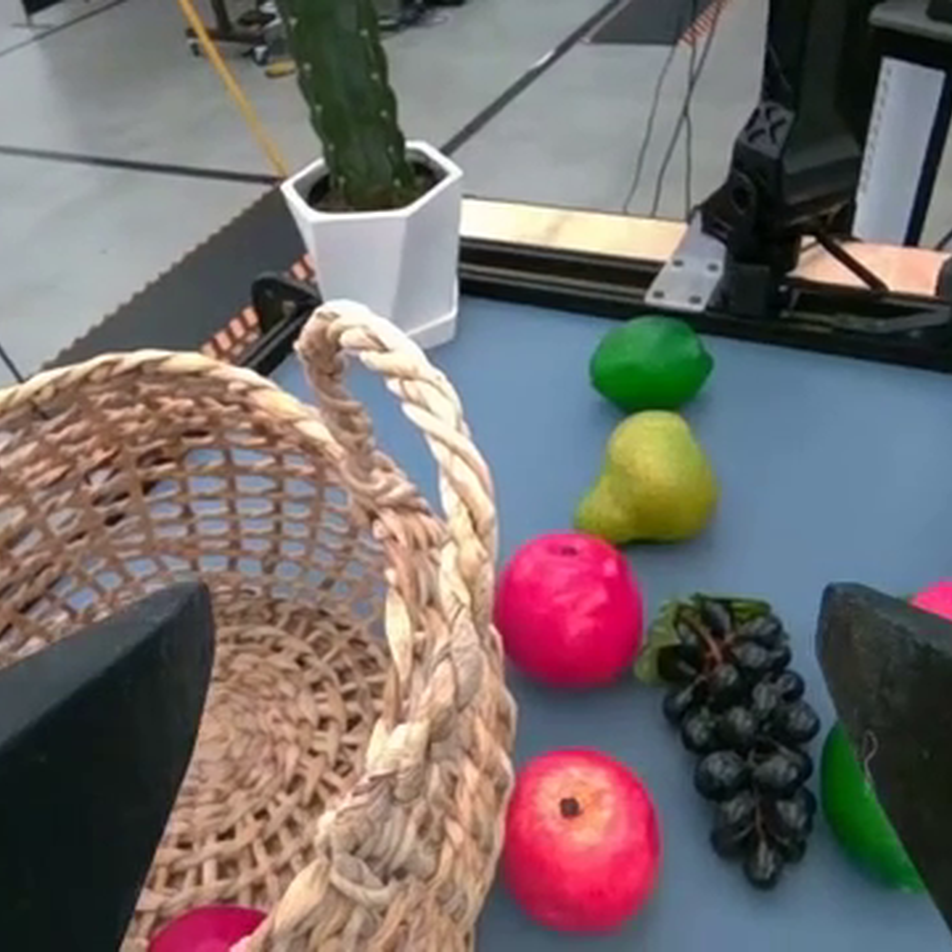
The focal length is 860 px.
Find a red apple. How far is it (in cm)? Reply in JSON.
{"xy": [569, 598], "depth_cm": 44.7}
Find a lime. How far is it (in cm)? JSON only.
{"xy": [858, 818], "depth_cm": 37.3}
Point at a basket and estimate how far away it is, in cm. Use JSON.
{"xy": [141, 474], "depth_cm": 44.7}
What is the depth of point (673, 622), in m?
0.465
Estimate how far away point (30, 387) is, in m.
0.332
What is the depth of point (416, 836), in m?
0.247
